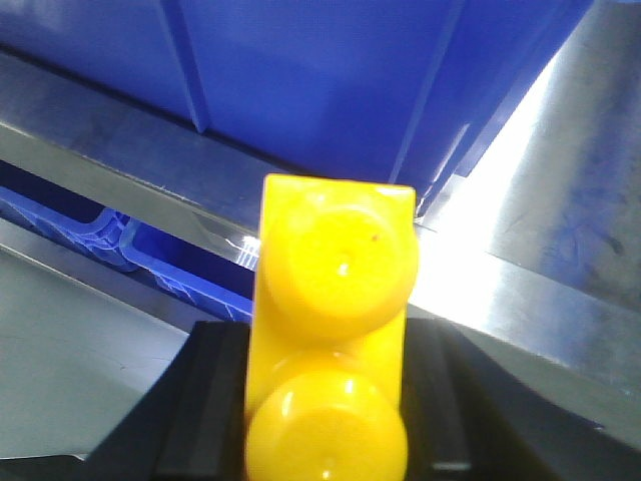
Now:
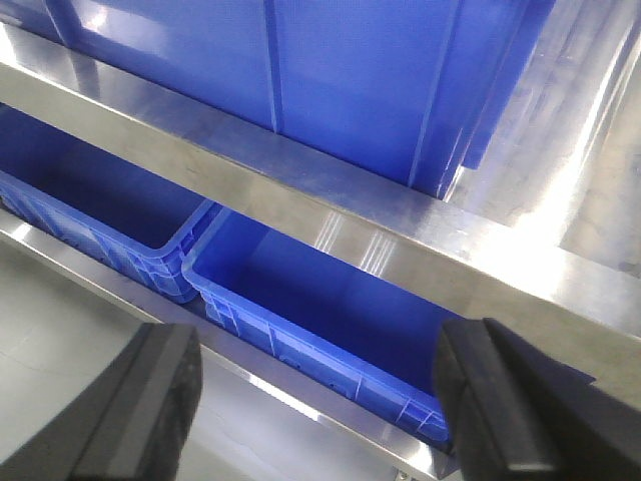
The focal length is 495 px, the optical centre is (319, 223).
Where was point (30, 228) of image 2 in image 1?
out of view
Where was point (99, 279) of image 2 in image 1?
[31, 247]
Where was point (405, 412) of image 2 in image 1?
hidden
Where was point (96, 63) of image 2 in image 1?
out of view
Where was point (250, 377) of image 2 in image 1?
hidden
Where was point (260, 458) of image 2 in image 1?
hidden
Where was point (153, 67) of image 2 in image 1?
[20, 40]
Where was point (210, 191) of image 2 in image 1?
[122, 208]
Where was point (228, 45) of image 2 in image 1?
[113, 20]
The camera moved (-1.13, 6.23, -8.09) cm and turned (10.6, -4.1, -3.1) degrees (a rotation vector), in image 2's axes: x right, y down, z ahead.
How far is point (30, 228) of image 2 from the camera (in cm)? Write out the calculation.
In image 1: out of view, so can't triangulate
Estimated depth ≈ 88.9 cm
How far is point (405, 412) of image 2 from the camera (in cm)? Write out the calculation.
In image 1: hidden, so can't triangulate
Estimated depth ≈ 62.6 cm
